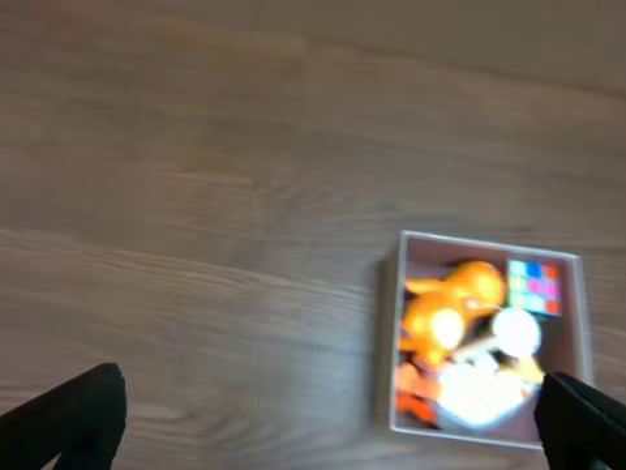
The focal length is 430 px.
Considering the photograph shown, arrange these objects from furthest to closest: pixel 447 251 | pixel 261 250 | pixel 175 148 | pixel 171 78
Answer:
pixel 171 78 > pixel 175 148 > pixel 261 250 > pixel 447 251

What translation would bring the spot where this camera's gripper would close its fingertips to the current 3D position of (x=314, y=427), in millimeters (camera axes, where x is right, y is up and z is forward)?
(-1, -171, 354)

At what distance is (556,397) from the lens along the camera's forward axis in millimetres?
85

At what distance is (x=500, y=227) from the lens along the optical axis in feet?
1.738

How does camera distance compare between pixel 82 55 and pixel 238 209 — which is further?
pixel 82 55

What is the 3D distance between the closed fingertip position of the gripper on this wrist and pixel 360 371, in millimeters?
395

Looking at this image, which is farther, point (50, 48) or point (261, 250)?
point (50, 48)

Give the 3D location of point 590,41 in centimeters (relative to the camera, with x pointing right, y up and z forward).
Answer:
(43.7, 30.5, 64.0)

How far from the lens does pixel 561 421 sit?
0.273 ft

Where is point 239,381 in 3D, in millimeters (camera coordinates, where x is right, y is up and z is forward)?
(-79, -159, 463)

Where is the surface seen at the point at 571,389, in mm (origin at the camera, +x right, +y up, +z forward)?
(51, -30, 80)

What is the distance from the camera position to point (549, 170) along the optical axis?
56.0 centimetres

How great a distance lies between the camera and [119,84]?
58.7 centimetres

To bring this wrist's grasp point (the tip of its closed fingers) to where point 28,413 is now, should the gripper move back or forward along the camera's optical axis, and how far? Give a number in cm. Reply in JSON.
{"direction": "back", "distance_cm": 2.4}

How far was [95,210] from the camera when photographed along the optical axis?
525mm

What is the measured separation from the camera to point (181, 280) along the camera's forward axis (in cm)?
49.9

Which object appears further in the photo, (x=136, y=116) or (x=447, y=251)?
(x=136, y=116)

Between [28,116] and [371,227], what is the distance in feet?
1.536

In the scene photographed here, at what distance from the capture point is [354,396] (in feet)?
1.511

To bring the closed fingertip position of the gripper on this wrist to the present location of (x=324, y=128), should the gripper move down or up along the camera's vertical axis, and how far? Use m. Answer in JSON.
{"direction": "up", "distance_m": 0.177}

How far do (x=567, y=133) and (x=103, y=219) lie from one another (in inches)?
24.79

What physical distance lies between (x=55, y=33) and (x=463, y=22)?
23.63 inches

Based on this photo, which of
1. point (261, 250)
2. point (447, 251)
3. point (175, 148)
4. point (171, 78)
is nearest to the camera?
point (447, 251)

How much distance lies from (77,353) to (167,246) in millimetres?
148

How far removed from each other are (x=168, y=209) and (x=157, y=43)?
0.851 ft

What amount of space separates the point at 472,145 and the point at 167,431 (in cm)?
51.0

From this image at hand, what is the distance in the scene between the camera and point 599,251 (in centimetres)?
52.1
